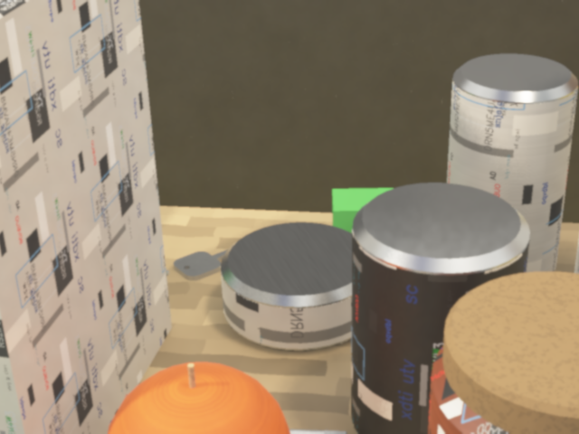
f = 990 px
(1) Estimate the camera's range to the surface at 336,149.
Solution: 987 mm
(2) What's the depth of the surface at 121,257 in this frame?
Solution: 459 mm
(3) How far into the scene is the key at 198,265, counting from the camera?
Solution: 590 mm
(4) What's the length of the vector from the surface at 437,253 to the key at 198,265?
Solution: 231 mm
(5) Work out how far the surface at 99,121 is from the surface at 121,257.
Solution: 70 mm
